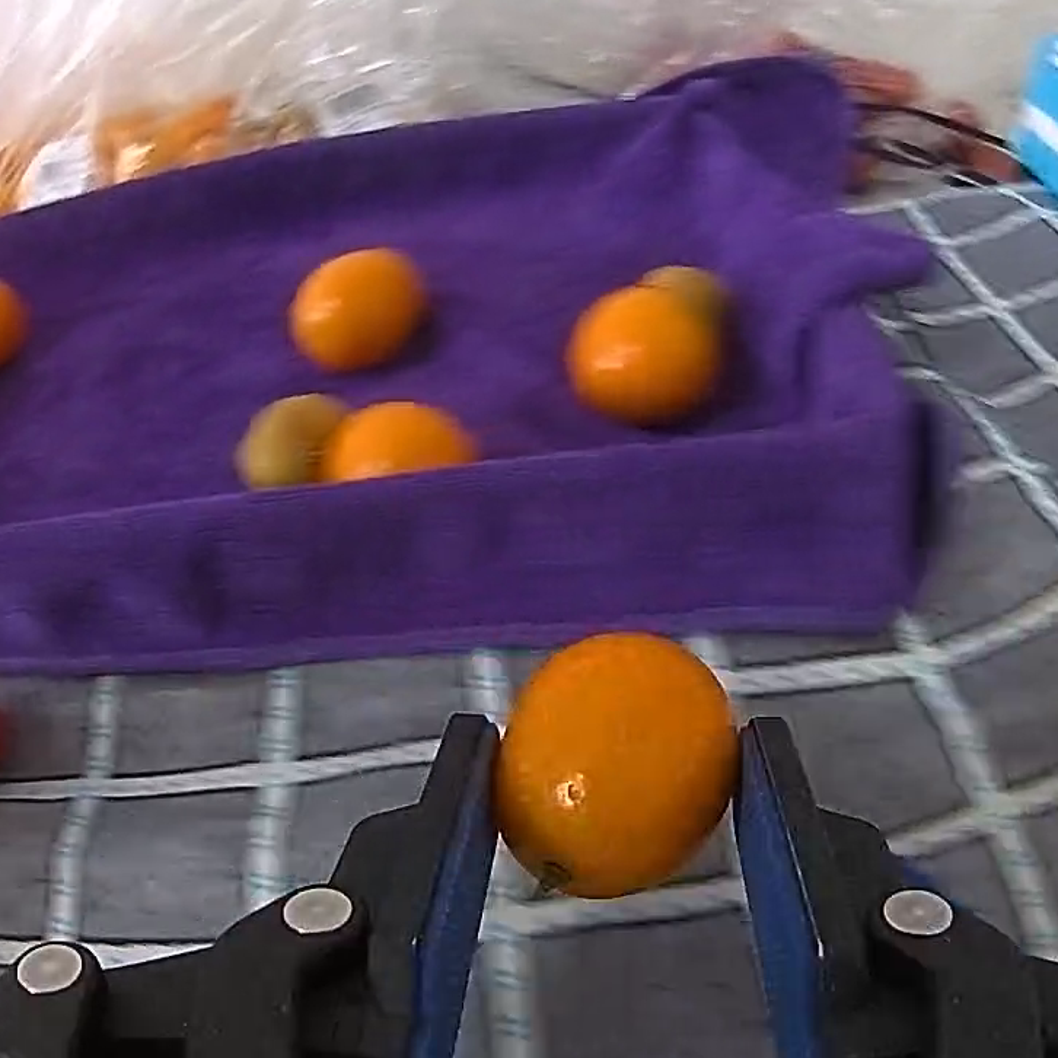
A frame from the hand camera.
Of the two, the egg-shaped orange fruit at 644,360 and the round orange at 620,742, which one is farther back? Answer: The egg-shaped orange fruit
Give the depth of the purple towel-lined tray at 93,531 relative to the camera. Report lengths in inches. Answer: 6.1 in
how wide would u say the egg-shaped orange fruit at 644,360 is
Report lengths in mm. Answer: 36 mm
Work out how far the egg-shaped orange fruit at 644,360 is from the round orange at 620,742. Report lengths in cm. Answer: 11.8 cm
